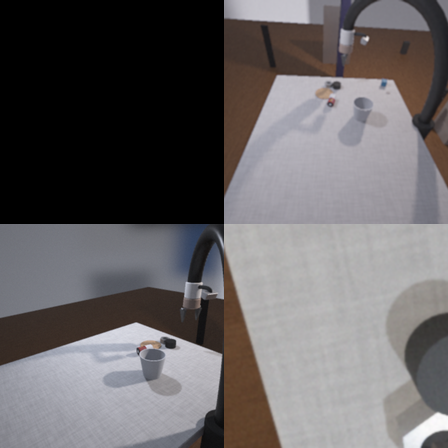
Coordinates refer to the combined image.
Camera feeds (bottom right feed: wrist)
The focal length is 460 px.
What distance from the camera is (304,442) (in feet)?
0.842

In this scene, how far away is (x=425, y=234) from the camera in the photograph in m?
0.220

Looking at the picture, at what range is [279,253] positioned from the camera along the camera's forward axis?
21.8 cm

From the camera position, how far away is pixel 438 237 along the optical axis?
22.1cm

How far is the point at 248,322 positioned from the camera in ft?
0.753

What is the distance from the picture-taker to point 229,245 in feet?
0.703

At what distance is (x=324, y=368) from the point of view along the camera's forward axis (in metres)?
0.241

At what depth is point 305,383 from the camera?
0.244 meters
